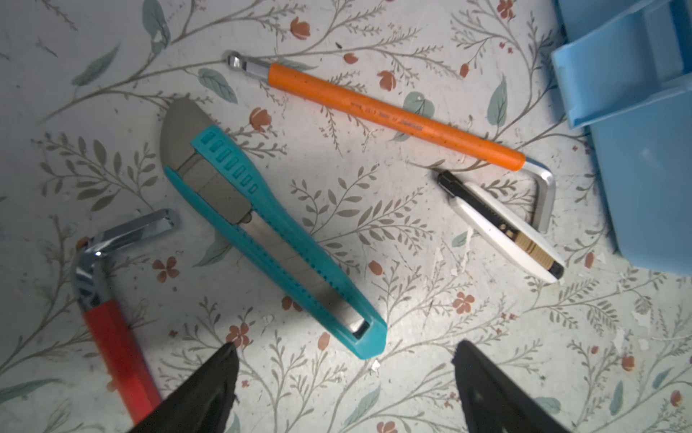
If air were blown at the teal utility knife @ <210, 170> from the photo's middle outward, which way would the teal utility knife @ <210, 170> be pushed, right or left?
left
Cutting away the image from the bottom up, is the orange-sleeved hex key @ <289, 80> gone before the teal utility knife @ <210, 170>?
no
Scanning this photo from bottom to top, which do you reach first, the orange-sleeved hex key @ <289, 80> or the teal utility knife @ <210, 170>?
the teal utility knife
